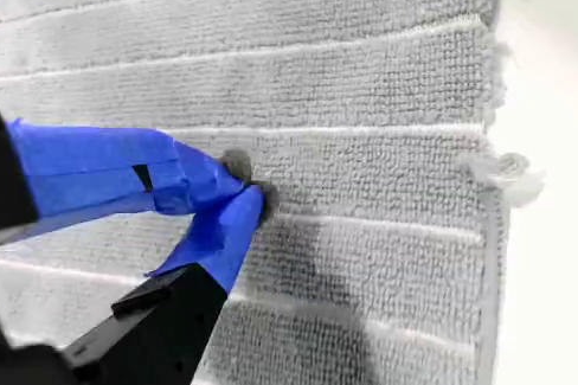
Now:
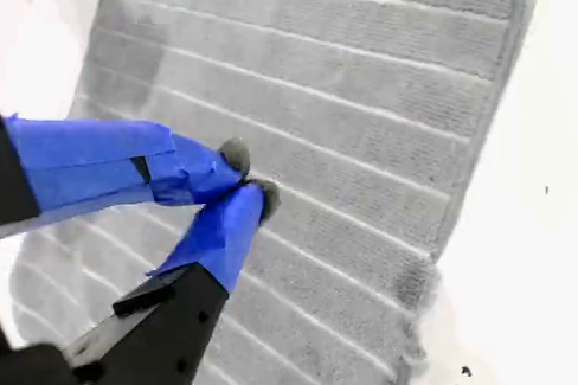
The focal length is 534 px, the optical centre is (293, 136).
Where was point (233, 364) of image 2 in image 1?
out of view
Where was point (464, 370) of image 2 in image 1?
out of view
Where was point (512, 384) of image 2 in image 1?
out of view
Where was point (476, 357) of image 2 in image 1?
out of view
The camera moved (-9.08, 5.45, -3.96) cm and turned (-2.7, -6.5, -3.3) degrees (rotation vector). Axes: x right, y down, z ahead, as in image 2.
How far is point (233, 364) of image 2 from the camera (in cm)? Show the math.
Match in image 1: out of view, so can't triangulate
Depth: about 26.9 cm
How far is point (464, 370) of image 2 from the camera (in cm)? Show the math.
Match in image 1: out of view, so can't triangulate
Depth: about 20.5 cm
